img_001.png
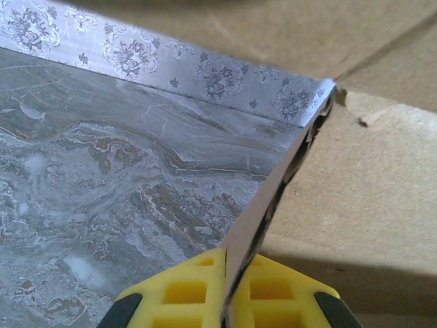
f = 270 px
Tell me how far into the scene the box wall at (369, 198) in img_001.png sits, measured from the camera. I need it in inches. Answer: 3.3 inches.
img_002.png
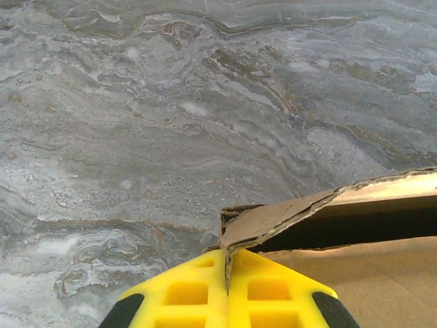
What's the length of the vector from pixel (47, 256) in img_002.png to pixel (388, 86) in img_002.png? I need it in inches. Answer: 17.3 inches.
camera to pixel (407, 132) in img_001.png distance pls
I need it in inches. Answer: 2.5 inches.
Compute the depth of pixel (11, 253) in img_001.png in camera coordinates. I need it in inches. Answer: 7.1 inches.
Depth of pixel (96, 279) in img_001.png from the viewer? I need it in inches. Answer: 7.3 inches.
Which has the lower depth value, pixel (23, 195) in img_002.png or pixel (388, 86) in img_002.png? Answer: Pixel (23, 195) in img_002.png.
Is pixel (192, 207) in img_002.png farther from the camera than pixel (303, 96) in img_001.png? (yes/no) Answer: No.
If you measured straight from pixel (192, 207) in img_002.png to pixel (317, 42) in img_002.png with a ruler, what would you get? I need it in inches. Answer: 11.3 inches.
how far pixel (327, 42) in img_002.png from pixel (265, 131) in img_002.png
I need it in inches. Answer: 7.0 inches.
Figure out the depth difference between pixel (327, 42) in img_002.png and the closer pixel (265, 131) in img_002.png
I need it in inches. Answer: 2.5 inches.
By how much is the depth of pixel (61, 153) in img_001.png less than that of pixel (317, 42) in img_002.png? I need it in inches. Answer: 4.9 inches.
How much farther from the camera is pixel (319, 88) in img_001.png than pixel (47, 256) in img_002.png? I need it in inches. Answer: 5.2 inches.
